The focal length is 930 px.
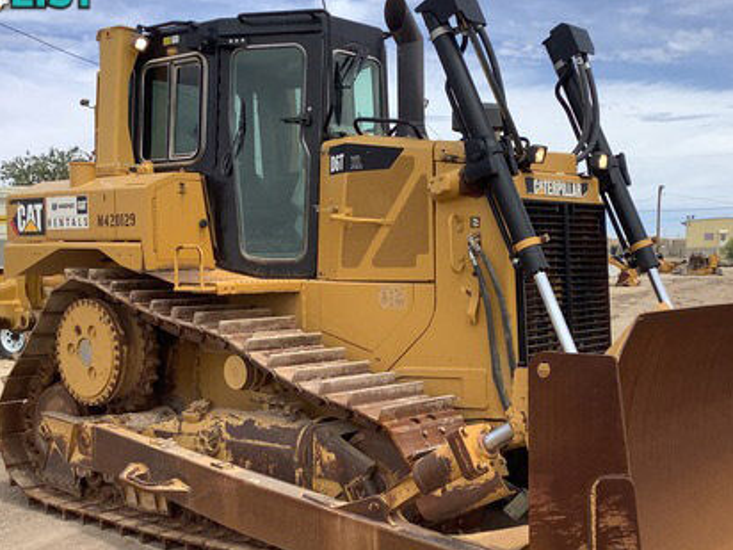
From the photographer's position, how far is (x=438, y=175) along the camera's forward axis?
4.98 metres

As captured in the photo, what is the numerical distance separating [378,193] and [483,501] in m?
1.86

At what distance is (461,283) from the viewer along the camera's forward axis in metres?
4.89

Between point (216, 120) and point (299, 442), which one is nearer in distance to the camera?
point (299, 442)

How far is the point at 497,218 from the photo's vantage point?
4.63 m

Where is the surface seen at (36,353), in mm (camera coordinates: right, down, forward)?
(-2276, 547, 6581)

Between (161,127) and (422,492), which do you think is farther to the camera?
(161,127)

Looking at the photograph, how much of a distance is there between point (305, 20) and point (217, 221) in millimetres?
1331

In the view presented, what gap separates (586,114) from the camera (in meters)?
5.53

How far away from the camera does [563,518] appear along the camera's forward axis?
133 inches

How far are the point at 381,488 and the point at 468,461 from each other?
64cm

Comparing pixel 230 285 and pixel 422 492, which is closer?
pixel 422 492

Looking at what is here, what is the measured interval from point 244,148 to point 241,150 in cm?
3

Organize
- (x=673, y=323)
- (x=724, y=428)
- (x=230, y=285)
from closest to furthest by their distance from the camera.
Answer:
(x=673, y=323) < (x=724, y=428) < (x=230, y=285)

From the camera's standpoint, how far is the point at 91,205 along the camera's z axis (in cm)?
620

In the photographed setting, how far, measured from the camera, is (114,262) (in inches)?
241

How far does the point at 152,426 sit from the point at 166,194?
1.41 m

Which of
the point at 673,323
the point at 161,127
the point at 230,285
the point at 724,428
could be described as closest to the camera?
the point at 673,323

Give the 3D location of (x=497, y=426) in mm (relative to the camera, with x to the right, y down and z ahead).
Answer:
(631, 730, 4408)

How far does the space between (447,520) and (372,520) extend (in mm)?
504

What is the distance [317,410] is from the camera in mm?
5128

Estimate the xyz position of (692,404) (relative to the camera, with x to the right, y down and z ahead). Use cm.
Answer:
(150, 59, 413)

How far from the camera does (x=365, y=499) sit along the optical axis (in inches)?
167
